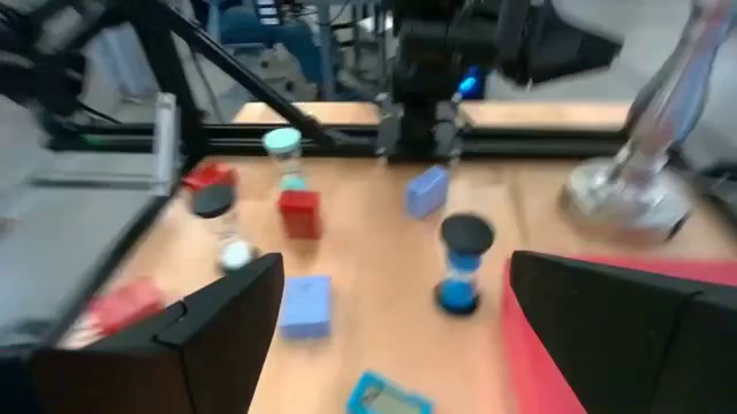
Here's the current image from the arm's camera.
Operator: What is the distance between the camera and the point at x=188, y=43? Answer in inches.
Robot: 20.2 inches
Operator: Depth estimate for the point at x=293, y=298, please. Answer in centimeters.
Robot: 36.3 centimeters
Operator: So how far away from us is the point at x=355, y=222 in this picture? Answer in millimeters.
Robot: 481 millimeters
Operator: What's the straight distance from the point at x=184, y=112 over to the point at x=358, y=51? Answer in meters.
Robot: 2.481 meters
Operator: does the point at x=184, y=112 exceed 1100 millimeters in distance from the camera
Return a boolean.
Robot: false
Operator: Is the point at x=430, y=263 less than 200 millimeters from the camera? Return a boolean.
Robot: false
